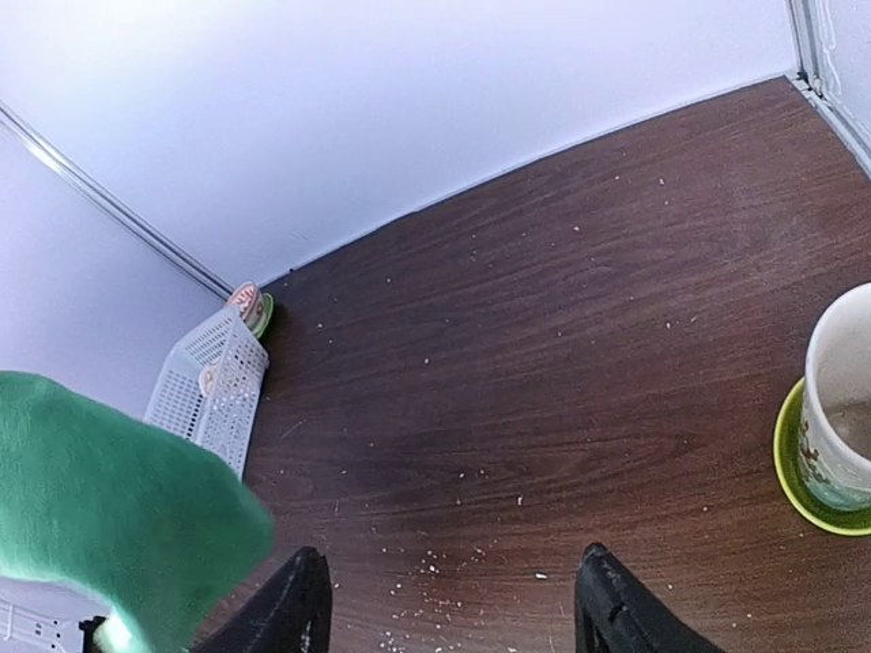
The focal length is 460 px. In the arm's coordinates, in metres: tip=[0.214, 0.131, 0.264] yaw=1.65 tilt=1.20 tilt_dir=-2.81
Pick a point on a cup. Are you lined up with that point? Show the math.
Cup: pixel (836, 407)
Spot straight below the gripper: (655, 603)
Offset right in the picture ~ 0.155 m
Offset up in the picture ~ 0.080 m
Picture right, in the arm's axes = (cos(yaw), sin(yaw)) = (cos(1.65), sin(1.65)) = (-0.079, 0.997)
Picture up, in the arm's axes = (-sin(yaw), cos(yaw)) = (-0.997, -0.079)
Move = offset right * picture right + offset up * picture up = 0.155 * (-0.079, 0.997) + 0.080 * (-0.997, -0.079) = (-0.092, 0.148) m
Target = tip + move = (0.214, 0.131) + (-0.092, 0.148) = (0.122, 0.279) m
Distance to move = sqrt((-0.092)**2 + 0.148**2) = 0.174 m
Lined up (within 0.02 m)? 0.174 >= 0.02, so no
